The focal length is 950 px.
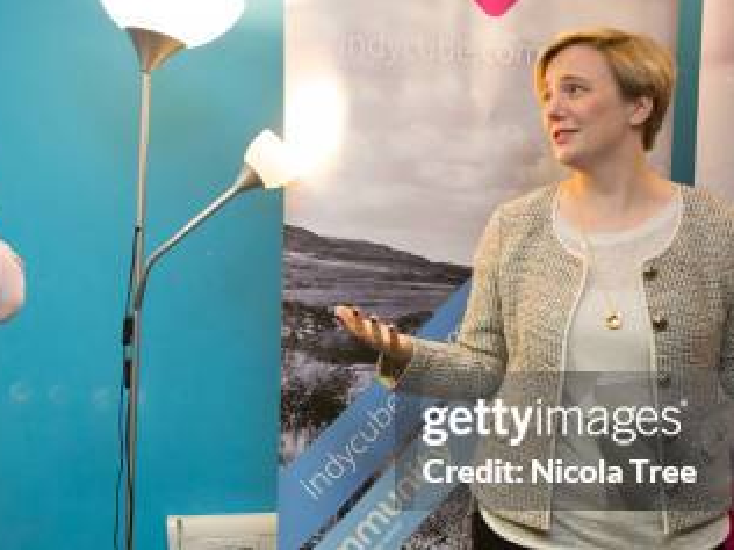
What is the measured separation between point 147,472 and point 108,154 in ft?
2.58

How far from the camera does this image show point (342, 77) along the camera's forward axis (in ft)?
6.56

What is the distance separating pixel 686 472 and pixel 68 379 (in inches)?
54.5

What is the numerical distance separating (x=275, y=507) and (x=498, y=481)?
86 centimetres

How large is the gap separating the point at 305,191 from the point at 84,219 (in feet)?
1.96

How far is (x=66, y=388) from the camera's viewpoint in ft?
7.40

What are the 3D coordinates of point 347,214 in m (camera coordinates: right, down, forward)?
(-0.04, -0.13, 2.03)

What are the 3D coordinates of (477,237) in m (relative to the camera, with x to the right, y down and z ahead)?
(0.24, -0.08, 2.11)

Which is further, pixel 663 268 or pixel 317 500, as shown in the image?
pixel 317 500

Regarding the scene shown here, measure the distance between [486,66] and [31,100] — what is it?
105cm

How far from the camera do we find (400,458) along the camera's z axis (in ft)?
6.92

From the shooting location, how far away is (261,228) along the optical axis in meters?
2.35

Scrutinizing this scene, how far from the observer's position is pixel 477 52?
81.4 inches

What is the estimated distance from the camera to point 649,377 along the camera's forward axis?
5.49 feet

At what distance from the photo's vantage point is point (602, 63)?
1.78 m

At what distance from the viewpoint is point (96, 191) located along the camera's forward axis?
2.24 m

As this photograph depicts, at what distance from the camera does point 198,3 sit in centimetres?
187

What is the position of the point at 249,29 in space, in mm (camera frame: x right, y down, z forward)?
(-286, -596, 2300)

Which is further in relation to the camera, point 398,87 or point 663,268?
point 398,87

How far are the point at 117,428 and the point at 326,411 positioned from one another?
1.91ft

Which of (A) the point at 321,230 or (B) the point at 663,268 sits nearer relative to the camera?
(B) the point at 663,268
